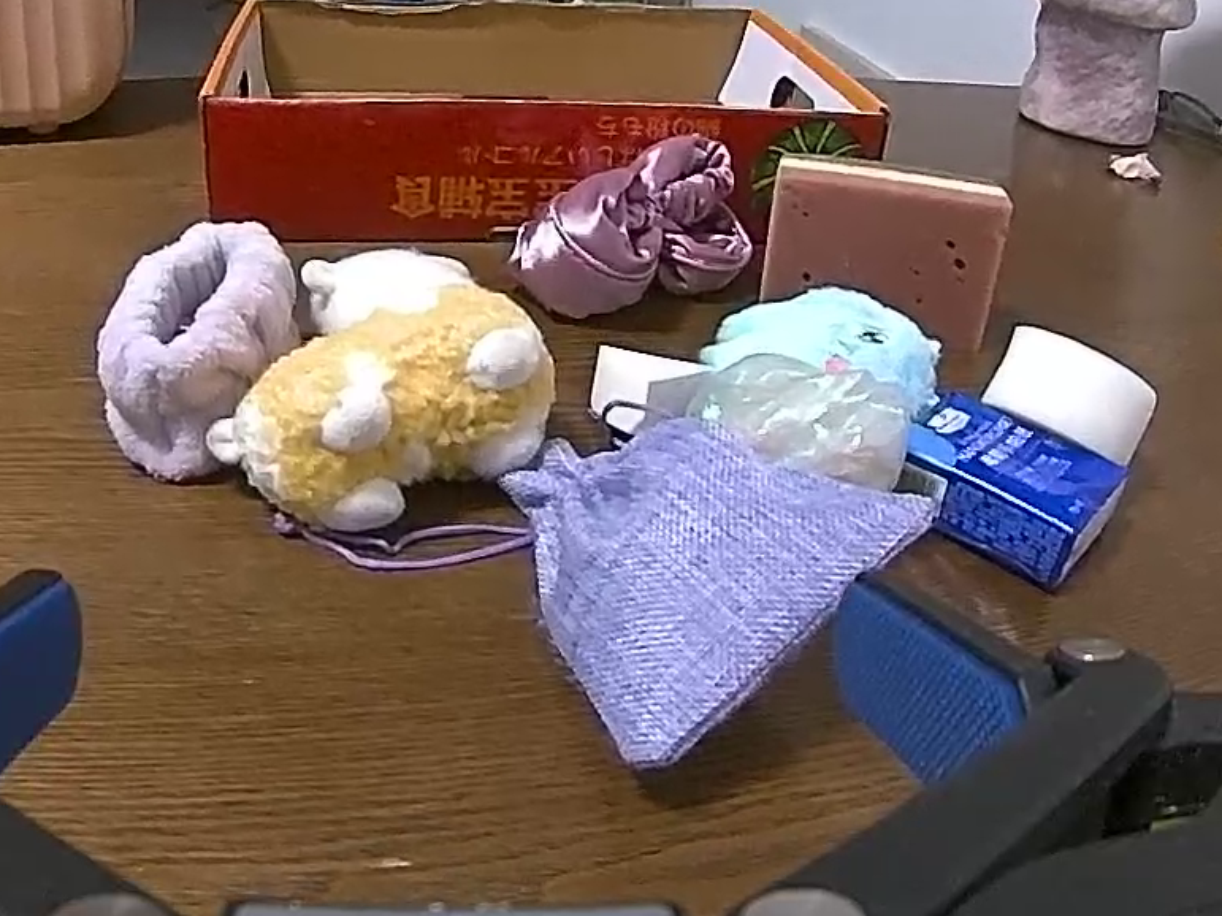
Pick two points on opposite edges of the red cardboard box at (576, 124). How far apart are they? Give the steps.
True size ~ 32.7 cm
Edges: (201, 117), (886, 130)
Size in pixels = sqrt((886 - 201)**2 + (130 - 117)**2) = 685 px
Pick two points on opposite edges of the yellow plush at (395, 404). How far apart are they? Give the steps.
True size ~ 9.0 cm
Edges: (324, 528), (466, 282)
Size in pixels = sqrt((466 - 324)**2 + (528 - 282)**2) = 284 px
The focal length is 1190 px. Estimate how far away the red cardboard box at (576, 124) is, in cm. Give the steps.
Depth = focal length * true size / size in pixels = 1190 * 32.7 / 685 = 56.8 cm
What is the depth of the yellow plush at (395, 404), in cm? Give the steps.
Depth = focal length * true size / size in pixels = 1190 * 9.0 / 284 = 37.7 cm
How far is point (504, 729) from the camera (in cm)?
29.0
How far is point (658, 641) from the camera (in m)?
0.274
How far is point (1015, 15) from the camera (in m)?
1.231
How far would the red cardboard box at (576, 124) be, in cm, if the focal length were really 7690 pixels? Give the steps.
Depth = focal length * true size / size in pixels = 7690 * 32.7 / 685 = 367.1 cm
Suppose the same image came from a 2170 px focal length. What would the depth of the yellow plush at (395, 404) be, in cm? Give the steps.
Depth = focal length * true size / size in pixels = 2170 * 9.0 / 284 = 68.8 cm
